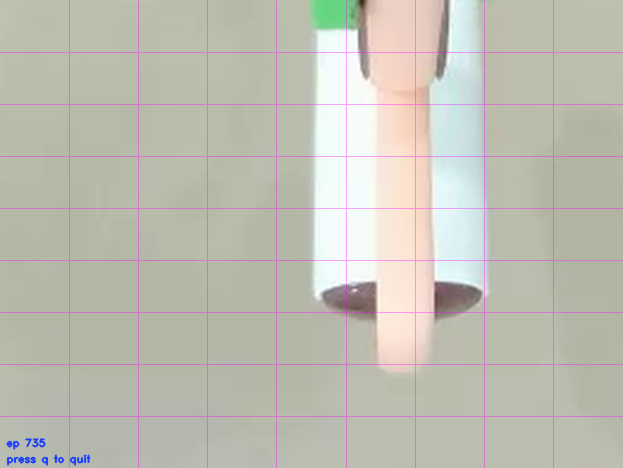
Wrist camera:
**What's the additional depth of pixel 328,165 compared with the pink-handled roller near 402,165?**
0.033 m

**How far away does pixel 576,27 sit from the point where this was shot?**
0.368 m

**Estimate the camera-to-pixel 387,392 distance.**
0.443 m

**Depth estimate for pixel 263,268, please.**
0.470 m

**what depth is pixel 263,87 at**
0.453 m

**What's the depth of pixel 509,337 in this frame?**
0.405 m

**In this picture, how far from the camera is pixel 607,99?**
0.367 m

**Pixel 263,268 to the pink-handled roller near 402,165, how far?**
0.302 m

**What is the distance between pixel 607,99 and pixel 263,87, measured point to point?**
0.180 m

